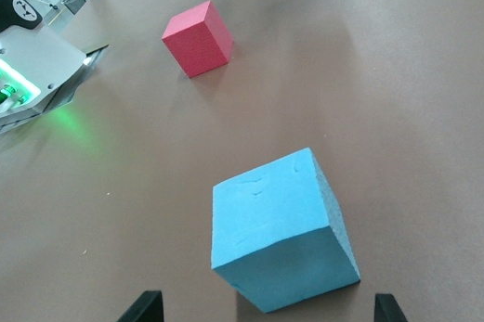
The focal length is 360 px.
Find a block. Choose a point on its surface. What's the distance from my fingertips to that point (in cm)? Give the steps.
Where the fingertips would meet: at (272, 301), depth ~ 16.4 cm
Block: at (280, 247), depth ~ 17.2 cm
Ahead = object depth - fingertip depth = 17.2 - 16.4 = 0.8 cm
Right of the fingertips ~ 0.3 cm
Down from the fingertips ~ -2.3 cm
Straight-line distance = sqrt(ahead**2 + right**2 + down**2) = sqrt(0.8**2 + 0.3**2 + (-2.3)**2) = 2.5 cm
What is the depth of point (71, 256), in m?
0.32
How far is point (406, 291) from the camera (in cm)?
19.2
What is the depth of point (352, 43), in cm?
37.3
